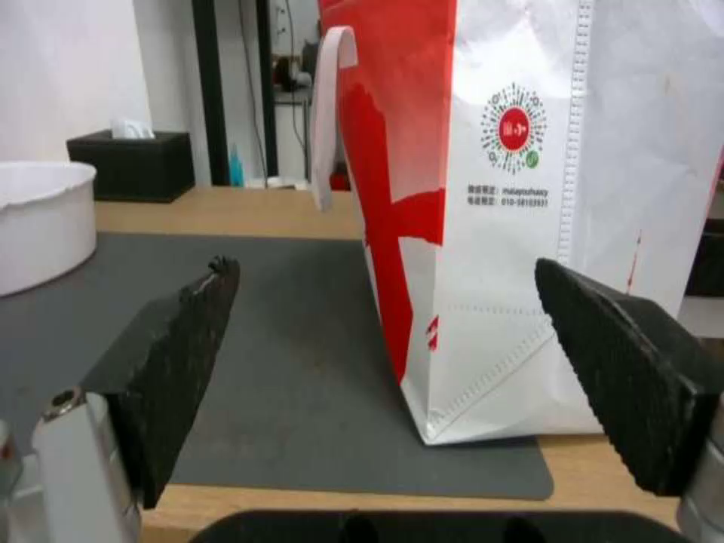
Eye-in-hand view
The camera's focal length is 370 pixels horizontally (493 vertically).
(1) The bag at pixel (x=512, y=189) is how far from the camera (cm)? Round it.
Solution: 26 centimeters
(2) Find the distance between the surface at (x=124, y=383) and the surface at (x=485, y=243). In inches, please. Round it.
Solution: 9 inches
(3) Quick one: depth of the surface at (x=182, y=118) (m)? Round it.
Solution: 0.97 meters
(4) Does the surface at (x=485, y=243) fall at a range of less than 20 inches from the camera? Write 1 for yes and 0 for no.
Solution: 1
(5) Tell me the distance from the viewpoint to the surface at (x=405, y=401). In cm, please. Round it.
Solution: 36 centimeters
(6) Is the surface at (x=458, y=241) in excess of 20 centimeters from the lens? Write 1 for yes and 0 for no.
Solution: 1
